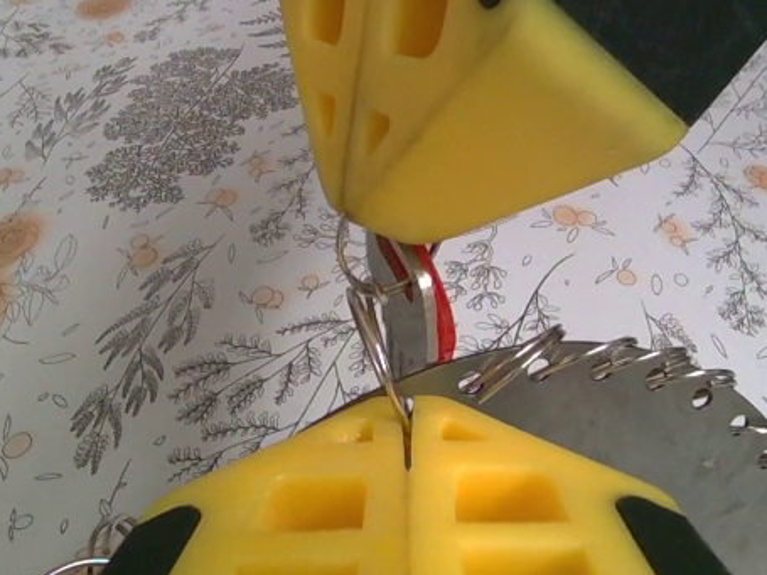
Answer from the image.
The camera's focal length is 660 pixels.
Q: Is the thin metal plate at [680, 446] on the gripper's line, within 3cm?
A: Nope
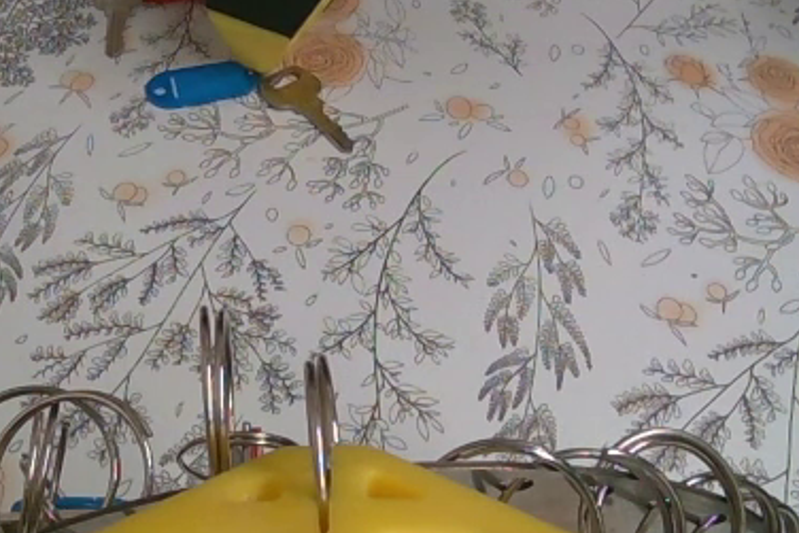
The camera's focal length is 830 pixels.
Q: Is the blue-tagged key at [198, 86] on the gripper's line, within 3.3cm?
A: Nope
